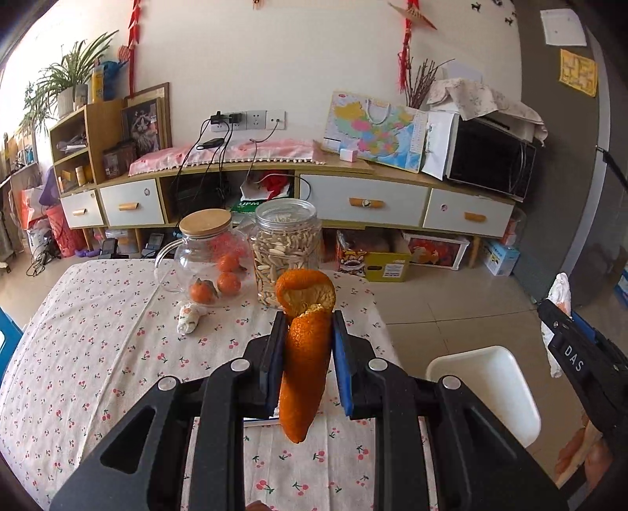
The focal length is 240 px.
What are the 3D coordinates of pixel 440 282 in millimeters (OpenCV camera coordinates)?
(568, 98, 935)

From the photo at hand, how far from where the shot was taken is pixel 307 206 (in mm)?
335

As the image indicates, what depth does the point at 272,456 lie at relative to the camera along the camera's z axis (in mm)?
190

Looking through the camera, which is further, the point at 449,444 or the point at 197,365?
the point at 197,365

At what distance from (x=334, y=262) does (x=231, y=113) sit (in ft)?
2.653

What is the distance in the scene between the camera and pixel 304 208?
1.092 feet

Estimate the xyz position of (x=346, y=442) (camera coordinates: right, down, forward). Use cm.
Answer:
(4.0, 19.7, 20.6)

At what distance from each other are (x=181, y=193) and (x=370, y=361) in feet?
3.222

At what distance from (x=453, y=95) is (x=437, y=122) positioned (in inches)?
7.13

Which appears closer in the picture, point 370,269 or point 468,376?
point 468,376

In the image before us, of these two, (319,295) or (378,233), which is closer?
(319,295)

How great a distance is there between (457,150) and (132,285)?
997 millimetres

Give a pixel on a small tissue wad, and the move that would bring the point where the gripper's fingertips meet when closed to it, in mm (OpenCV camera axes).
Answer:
[190,317], offset (-172, 48, 187)

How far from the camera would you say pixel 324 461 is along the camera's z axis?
0.186 m

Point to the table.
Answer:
[98,354]

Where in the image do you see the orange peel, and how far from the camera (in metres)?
(304,354), 0.097 metres

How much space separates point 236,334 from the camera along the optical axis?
1.073 ft

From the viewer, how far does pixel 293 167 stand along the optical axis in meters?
0.771

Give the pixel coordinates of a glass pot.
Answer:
[208, 260]

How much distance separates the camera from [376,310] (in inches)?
15.08

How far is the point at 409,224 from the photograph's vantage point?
34.61 inches
